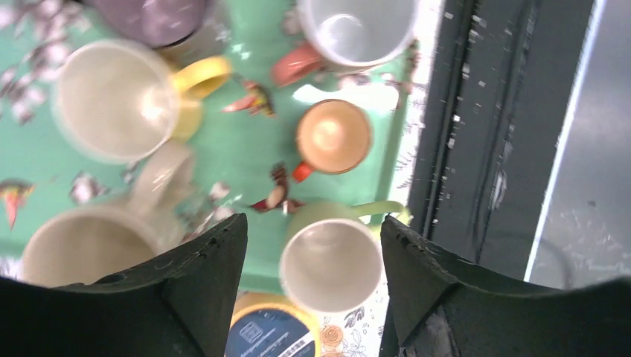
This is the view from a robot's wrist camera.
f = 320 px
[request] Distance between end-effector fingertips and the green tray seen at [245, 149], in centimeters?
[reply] 20.3 cm.
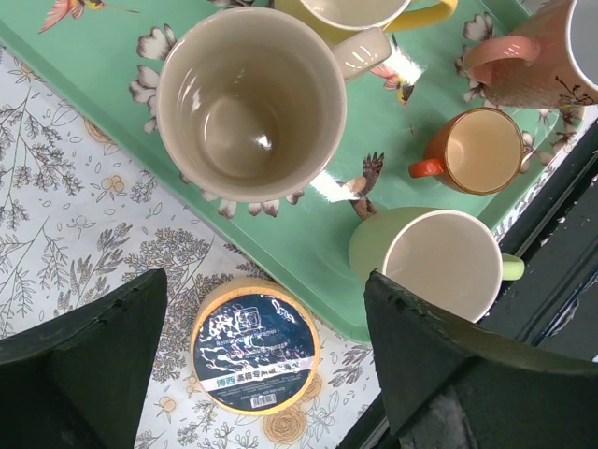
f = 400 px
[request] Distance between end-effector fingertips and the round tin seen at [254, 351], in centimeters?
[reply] 18.0 cm.
